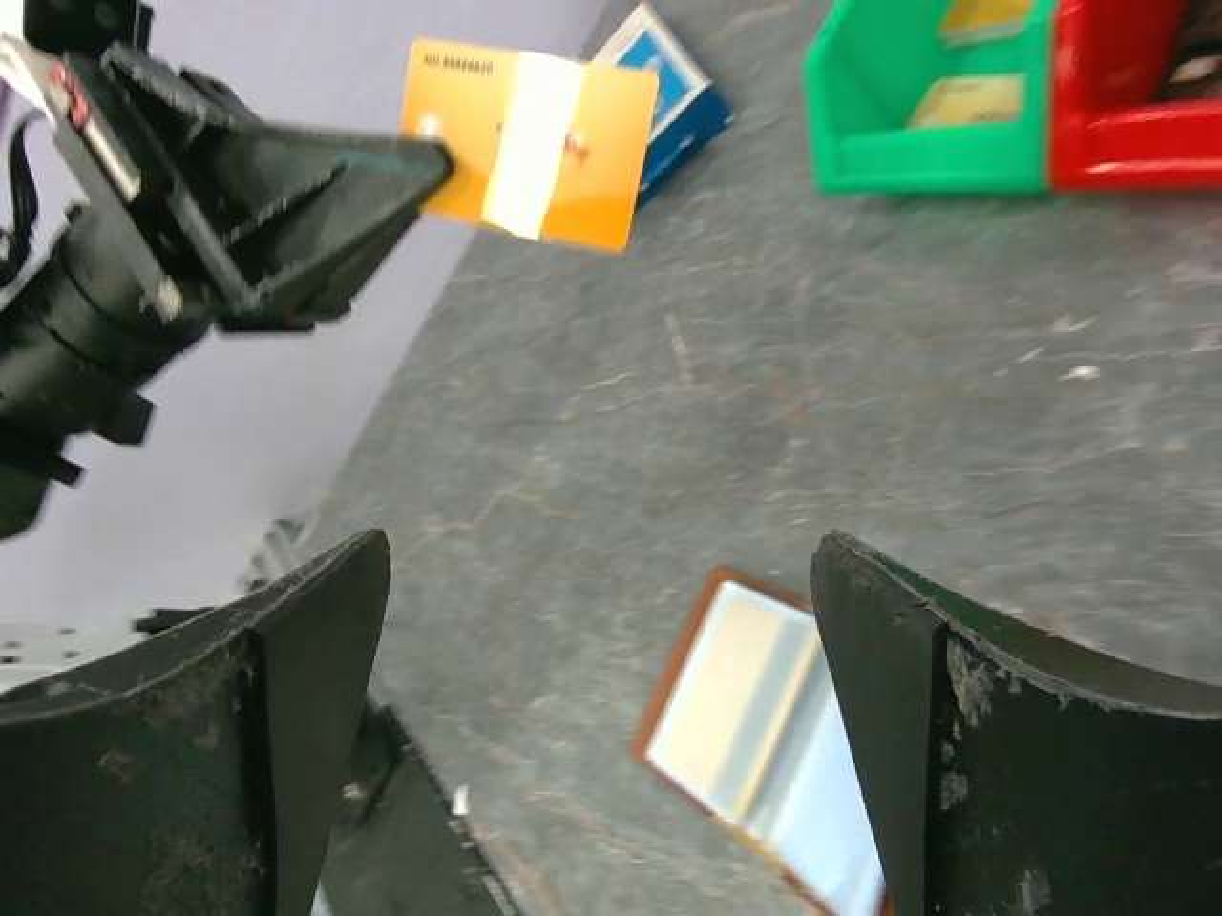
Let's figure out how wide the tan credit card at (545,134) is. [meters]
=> Approx. 0.053 meters
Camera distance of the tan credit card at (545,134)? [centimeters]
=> Approx. 23.1 centimeters
